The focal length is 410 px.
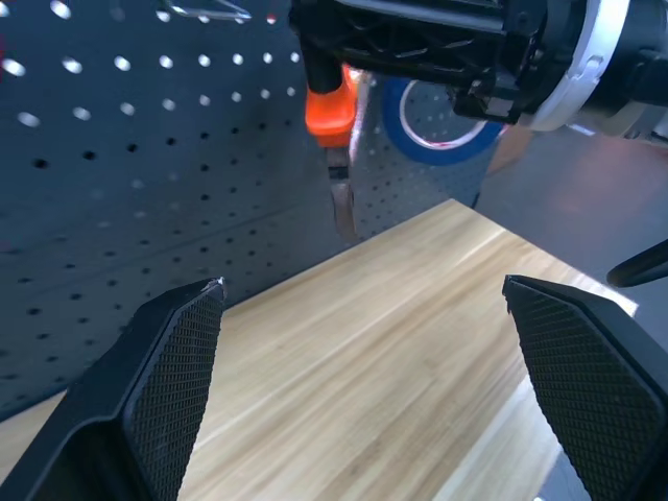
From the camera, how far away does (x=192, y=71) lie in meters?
0.24

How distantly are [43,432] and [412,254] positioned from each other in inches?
19.37

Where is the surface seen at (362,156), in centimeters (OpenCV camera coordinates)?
(2.9, -9.9, 42.2)

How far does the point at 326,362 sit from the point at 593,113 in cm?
28.5

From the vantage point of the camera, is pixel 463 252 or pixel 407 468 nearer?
pixel 407 468

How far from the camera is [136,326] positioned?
73mm

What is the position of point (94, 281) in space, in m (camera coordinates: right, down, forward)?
(-0.162, 0.020, 0.276)

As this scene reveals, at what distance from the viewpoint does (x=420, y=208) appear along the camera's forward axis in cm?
59.2

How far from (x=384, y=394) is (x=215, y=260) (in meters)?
0.18

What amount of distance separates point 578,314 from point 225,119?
254 mm

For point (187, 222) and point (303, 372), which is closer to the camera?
point (187, 222)

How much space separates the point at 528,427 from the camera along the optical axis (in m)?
0.35

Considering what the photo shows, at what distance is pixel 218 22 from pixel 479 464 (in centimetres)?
35.7

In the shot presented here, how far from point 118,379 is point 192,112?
0.748ft

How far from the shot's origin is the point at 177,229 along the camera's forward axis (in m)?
0.30

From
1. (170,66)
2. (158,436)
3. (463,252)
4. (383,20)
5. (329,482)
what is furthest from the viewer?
(463,252)

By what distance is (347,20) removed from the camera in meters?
0.12

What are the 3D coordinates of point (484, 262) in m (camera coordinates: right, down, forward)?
(0.197, 0.013, 0.540)

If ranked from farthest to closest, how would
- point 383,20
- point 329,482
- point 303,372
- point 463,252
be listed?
point 463,252 > point 303,372 > point 329,482 > point 383,20

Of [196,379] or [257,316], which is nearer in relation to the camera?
[196,379]

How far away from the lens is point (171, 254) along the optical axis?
1.023 ft

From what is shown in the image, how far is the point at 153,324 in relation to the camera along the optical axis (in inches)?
2.86

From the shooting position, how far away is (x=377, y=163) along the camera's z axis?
44.9 centimetres
